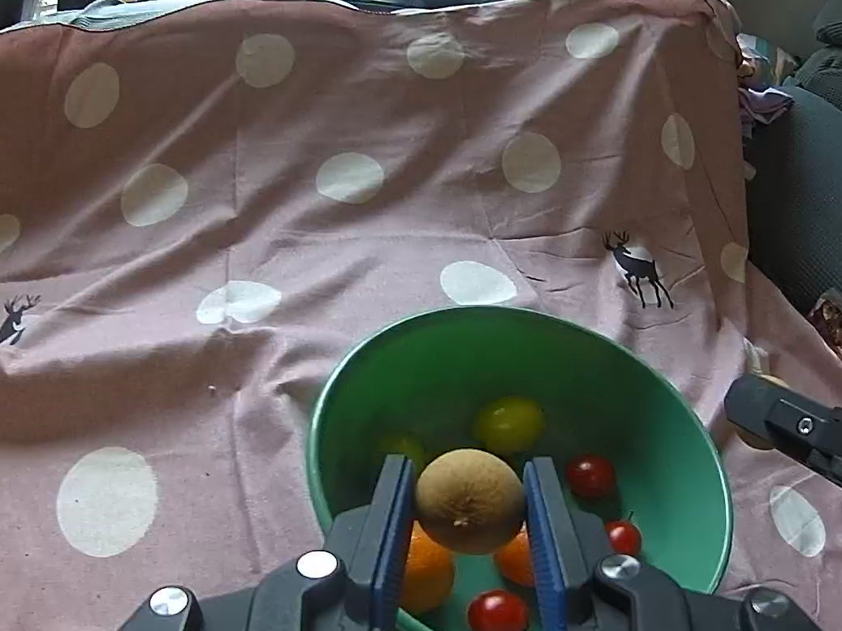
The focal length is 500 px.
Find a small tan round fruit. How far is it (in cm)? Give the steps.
Pixel: (466, 491)
Opposite edges: (469, 449), (469, 554)
Size in pixels = 554 - 449 = 105 px
True size ≈ 2.5 cm
Distance = focal length · true size / size in pixels = 500 · 2.5 / 105 = 11.9 cm
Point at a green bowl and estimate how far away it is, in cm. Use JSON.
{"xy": [421, 378], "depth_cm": 29.1}
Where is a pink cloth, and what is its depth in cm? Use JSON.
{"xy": [110, 257], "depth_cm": 34.2}
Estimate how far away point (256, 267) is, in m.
0.383
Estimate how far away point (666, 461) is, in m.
0.274
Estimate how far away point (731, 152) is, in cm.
56.5
